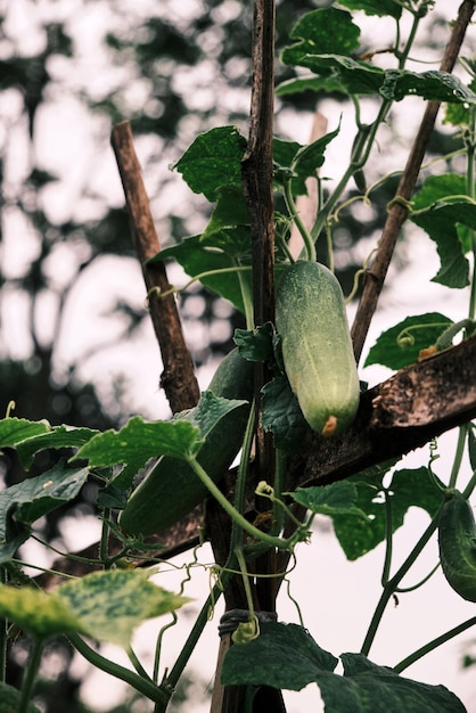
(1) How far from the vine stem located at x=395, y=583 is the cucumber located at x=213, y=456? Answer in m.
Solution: 0.206 metres
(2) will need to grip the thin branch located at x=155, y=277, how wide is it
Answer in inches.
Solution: 0.8 inches
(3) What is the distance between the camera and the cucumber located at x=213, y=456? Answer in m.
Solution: 1.140 metres
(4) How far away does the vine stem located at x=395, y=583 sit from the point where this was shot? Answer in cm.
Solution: 122.2 centimetres
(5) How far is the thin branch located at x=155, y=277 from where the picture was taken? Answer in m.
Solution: 1.427 metres
